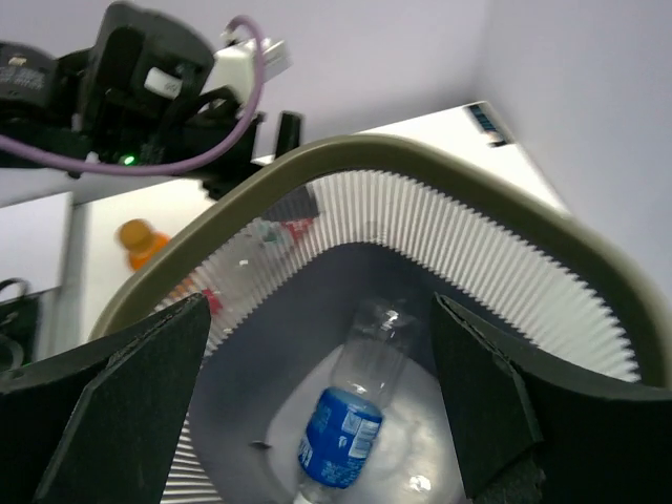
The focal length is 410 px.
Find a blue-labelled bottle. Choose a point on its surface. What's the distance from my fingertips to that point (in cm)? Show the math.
Where the fingertips would meet: at (318, 304), depth ≈ 14.9 cm
Blue-labelled bottle: at (347, 422), depth ≈ 40.1 cm
Forward = object depth - fingertip depth = 40.1 - 14.9 = 25.2 cm
Right of the fingertips ≈ 1.7 cm
Down from the fingertips ≈ 14.4 cm
Total distance = √(forward² + right² + down²) = √(25.2² + 1.7² + 14.4²) = 29.1 cm
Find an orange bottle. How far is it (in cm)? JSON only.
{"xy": [137, 235], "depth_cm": 48.0}
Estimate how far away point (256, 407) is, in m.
0.413
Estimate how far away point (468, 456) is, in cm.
10.6
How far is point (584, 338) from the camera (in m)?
0.231
